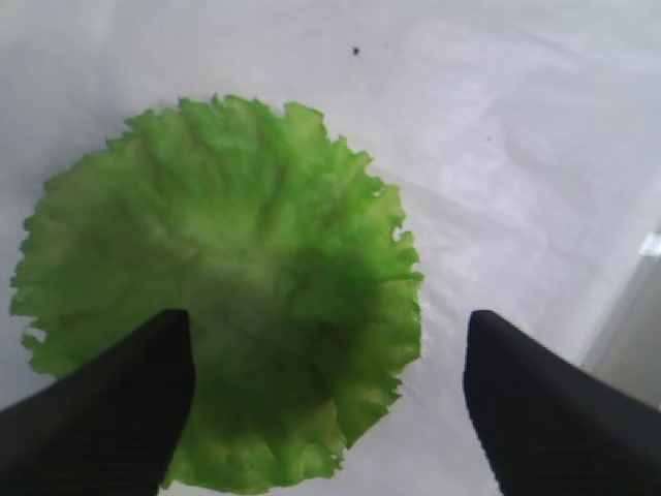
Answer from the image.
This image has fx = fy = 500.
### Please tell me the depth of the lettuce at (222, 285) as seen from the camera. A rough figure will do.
roughly 0.15 m

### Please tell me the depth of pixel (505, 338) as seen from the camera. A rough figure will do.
roughly 0.10 m

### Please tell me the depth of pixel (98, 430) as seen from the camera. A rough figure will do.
roughly 0.08 m

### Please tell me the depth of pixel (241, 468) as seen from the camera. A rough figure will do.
roughly 0.15 m

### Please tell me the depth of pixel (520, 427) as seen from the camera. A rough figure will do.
roughly 0.09 m

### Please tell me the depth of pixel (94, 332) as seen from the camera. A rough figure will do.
roughly 0.15 m

